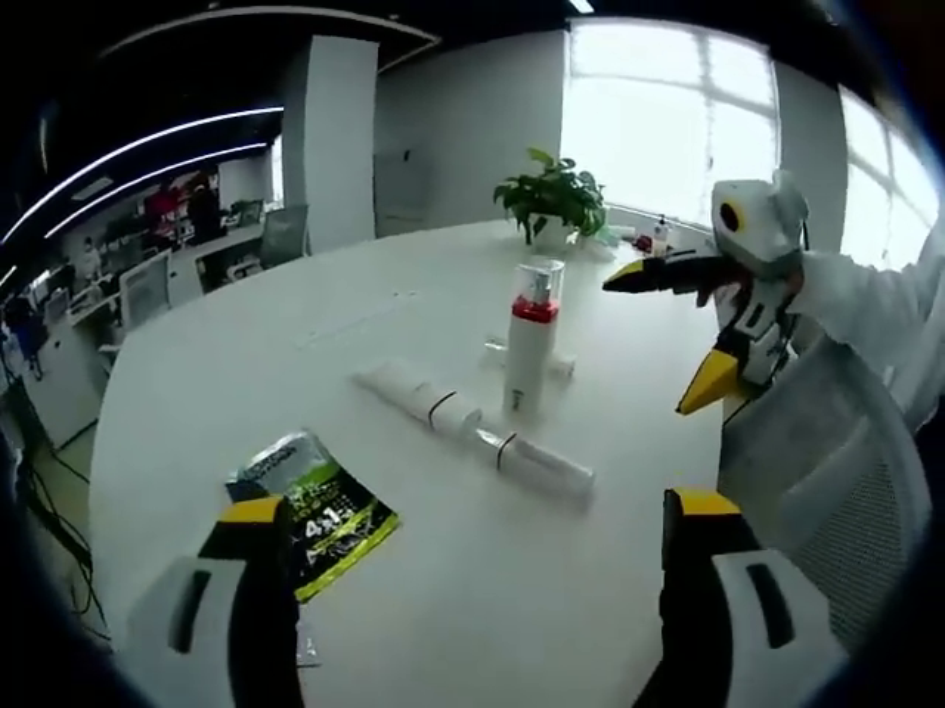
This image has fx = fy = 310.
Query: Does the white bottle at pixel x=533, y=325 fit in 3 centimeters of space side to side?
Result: no
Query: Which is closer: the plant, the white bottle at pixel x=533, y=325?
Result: the white bottle
